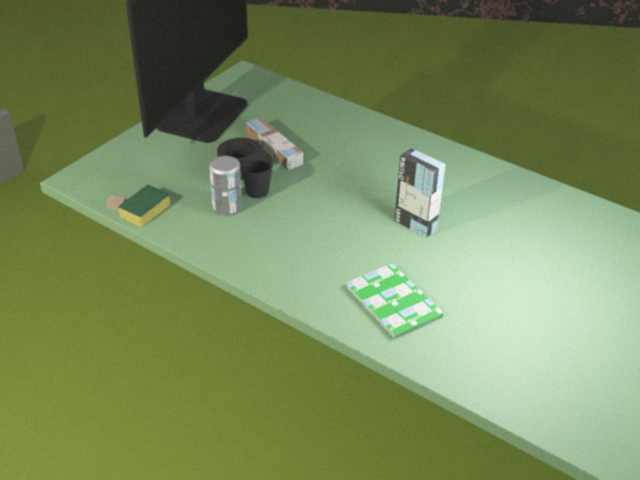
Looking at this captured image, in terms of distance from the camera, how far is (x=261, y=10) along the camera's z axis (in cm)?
435.3

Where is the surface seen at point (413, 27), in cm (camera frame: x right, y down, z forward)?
(44.6, -101.4, 423.9)

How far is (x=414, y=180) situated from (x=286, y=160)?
0.37 metres

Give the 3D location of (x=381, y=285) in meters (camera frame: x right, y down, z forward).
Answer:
(0.125, 0.092, 1.801)

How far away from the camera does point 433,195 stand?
1868 mm

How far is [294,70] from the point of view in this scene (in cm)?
390.5

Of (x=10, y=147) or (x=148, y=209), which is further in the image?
(x=10, y=147)

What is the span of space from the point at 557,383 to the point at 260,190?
78.7cm

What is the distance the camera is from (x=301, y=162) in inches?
84.11

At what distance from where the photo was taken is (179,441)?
2.37 metres

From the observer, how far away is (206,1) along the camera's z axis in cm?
214.9

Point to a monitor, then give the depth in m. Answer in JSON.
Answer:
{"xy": [184, 62], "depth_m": 2.123}

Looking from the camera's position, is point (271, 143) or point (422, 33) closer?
point (271, 143)

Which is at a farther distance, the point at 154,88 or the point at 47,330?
the point at 47,330

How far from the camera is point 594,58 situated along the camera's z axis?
13.227 feet

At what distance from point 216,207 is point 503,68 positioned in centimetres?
233.7

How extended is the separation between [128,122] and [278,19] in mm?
1090

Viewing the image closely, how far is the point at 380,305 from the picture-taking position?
5.762ft
